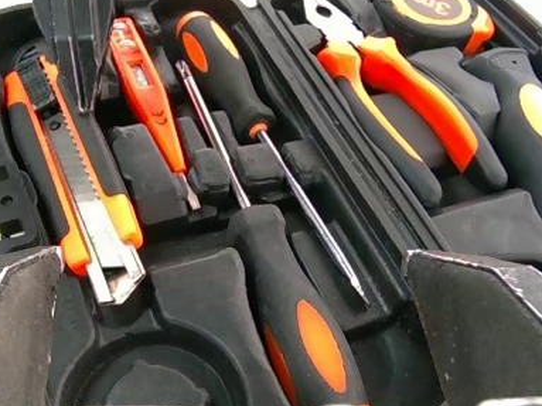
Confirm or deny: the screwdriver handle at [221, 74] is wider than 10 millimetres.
Yes.

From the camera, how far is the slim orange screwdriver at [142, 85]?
25.6 centimetres.

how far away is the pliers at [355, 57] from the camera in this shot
27.0 centimetres.

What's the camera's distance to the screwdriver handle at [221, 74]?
26.6 centimetres.

